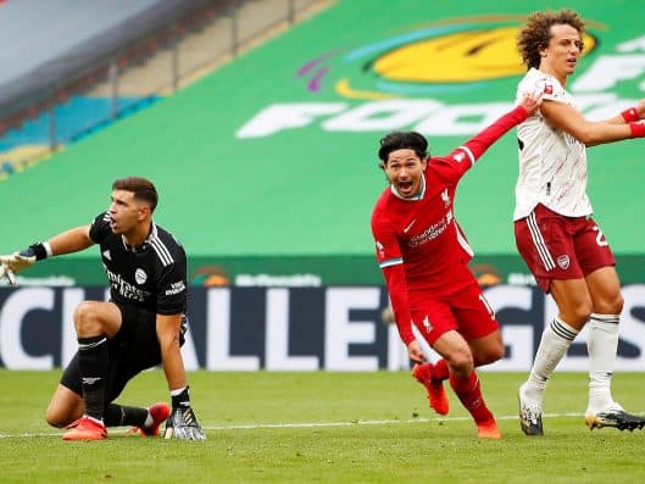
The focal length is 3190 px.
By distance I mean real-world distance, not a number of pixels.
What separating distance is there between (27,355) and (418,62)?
756 inches

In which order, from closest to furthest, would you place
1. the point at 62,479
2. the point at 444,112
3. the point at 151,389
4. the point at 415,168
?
the point at 62,479 → the point at 415,168 → the point at 151,389 → the point at 444,112

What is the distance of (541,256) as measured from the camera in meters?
19.8

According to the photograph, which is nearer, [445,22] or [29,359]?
[29,359]

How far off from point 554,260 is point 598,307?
487 millimetres

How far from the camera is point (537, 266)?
1998cm

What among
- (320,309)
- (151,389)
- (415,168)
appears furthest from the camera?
(320,309)

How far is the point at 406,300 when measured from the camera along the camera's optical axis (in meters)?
19.2

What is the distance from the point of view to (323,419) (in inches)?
925

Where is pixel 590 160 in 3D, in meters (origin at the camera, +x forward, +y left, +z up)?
(48.40, -4.08, 1.24)

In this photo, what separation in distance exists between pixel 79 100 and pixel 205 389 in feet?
84.4

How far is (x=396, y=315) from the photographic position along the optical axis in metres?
19.2

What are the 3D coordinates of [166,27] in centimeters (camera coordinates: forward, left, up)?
(6222, 305, 419)

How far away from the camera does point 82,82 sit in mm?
57787

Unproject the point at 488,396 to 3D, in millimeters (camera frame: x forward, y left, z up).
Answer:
(29139, -1517, -1416)

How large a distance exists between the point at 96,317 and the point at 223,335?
19435 millimetres

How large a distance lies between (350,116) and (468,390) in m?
34.6

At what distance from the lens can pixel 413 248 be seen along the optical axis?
2011 cm

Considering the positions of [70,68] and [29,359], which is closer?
[29,359]

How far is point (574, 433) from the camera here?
20404 millimetres

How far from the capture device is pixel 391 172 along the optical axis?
1958cm

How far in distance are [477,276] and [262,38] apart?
24782 millimetres

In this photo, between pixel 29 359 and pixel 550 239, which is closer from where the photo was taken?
pixel 550 239
